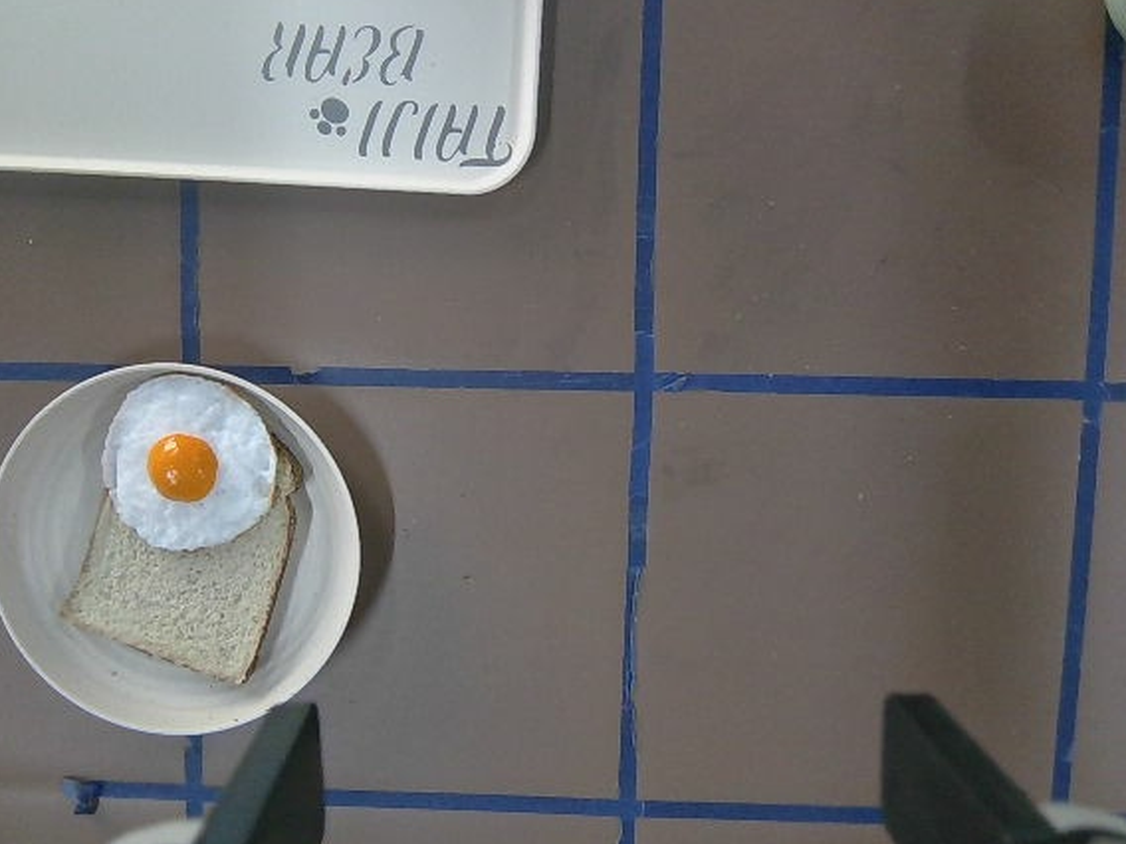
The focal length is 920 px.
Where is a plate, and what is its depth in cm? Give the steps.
Location: (44, 496)
Opposite edges: (171, 363), (171, 734)
Span in the image = 734 - 363 = 371 px
Physical span: about 20.2 cm
Distance from the camera = focal length * physical span / span in the image = 920 * 20.2 / 371 = 50.1 cm
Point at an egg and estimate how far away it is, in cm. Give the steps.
Location: (191, 456)
Opposite edges: (189, 375), (189, 549)
Span in the image = 549 - 375 = 174 px
Physical span: about 9.2 cm
Distance from the camera = focal length * physical span / span in the image = 920 * 9.2 / 174 = 48.6 cm
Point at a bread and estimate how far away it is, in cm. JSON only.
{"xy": [195, 609], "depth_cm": 49.7}
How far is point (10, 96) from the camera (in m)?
0.489
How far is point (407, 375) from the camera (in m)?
0.500
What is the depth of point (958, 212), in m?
0.483
